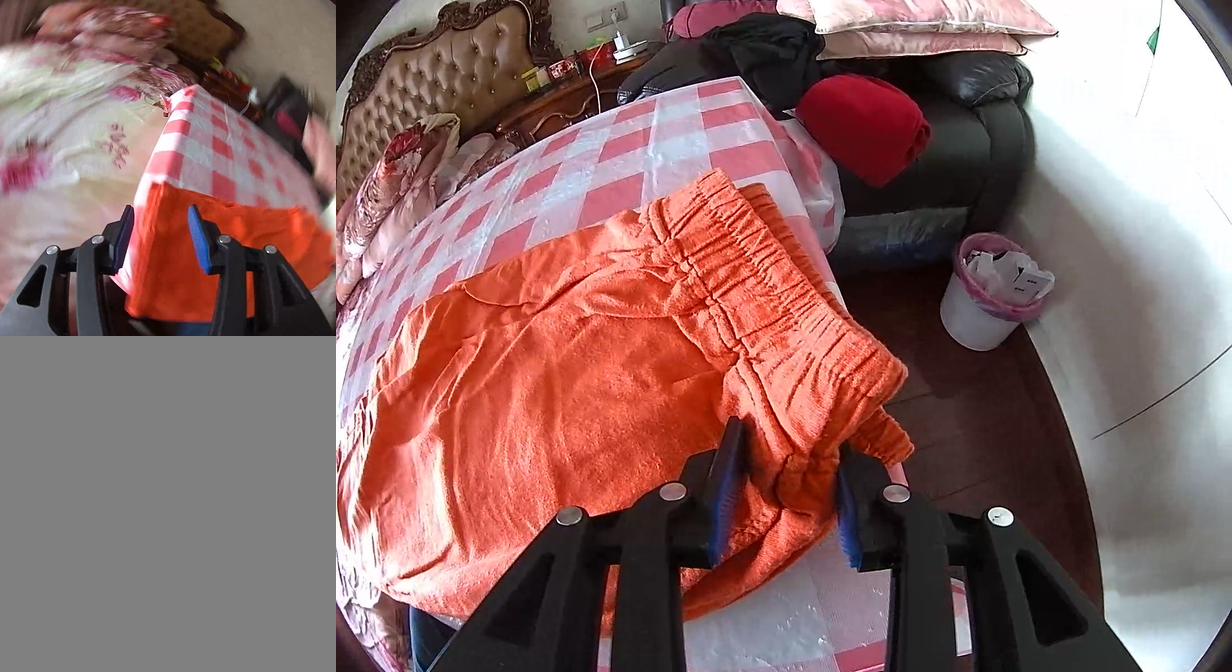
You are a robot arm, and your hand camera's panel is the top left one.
**Question:** If you stretched a string from the checked cloth seen at (214,144) straight to the orange pants seen at (188,258), how long would it be?
**Answer:** 9.6 inches.

**Question:** Range to the orange pants seen at (188,258)?
**Answer:** 6.6 inches.

**Question:** Distance of the floral quilt seen at (46,124) from the lens?
**Answer:** 13.0 inches.

**Question:** Is the surface at (203,208) at a shallower depth than the checked cloth seen at (214,144)? (Y/N)
**Answer:** Y.

**Question:** If I drew a straight line from the floral quilt seen at (46,124) to the surface at (155,206), how long would it be?
**Answer:** 15.1 inches.

**Question:** What is the depth value of the surface at (187,138)?
**Answer:** 12.0 inches.

**Question:** Checking: how far is the surface at (213,171) from my camera right now?
**Answer:** 11.0 inches.

